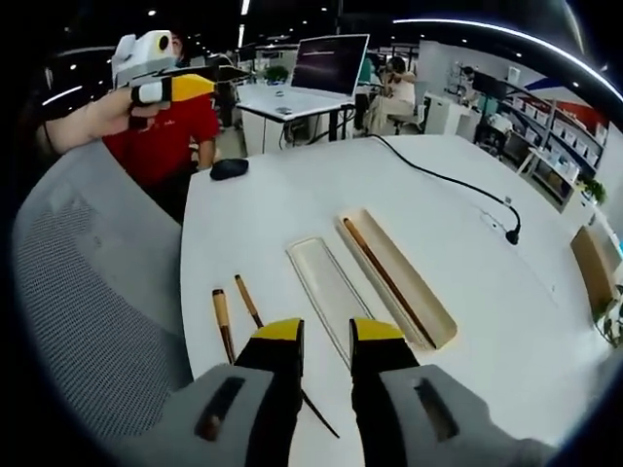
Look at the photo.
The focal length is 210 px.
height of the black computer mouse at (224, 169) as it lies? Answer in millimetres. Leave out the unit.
33

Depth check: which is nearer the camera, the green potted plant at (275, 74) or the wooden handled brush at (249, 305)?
wooden handled brush

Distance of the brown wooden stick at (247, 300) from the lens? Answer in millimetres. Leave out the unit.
235

